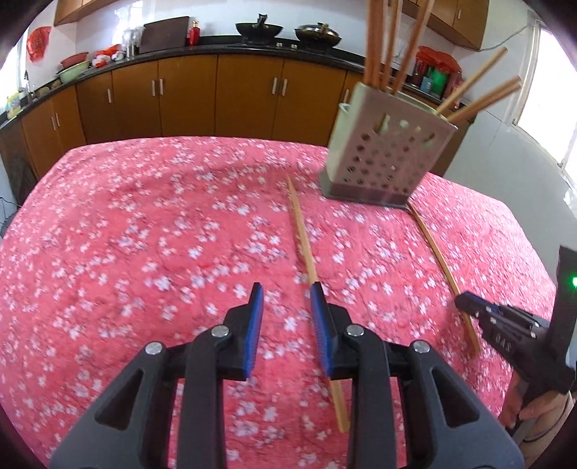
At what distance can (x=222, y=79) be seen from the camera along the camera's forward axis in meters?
1.034

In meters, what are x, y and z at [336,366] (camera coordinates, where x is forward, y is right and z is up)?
(0.065, 0.017, -0.045)

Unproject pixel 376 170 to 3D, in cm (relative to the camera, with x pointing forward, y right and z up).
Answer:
(24.1, 10.6, 7.7)

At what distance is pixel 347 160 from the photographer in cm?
23.2

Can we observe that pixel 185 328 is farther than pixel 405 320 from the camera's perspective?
No

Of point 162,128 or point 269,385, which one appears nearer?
point 269,385

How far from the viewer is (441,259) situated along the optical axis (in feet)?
0.755

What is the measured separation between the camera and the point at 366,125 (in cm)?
19.3

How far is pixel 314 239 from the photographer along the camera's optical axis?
219 millimetres

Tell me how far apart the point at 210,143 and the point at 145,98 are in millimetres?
1295

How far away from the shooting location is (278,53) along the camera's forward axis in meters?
0.944

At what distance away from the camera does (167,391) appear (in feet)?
0.178

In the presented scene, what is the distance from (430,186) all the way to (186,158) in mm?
438

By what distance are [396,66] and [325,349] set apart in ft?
7.349

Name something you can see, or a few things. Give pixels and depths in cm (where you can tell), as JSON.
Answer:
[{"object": "window", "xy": [555, 90]}, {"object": "perforated grey utensil holder", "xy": [386, 158], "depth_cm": 22.7}, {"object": "pink floral tablecloth", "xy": [144, 235], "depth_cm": 18.4}]

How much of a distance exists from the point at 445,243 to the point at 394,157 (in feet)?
0.485

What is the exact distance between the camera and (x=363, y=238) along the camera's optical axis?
0.231m

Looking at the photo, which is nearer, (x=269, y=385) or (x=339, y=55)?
(x=269, y=385)
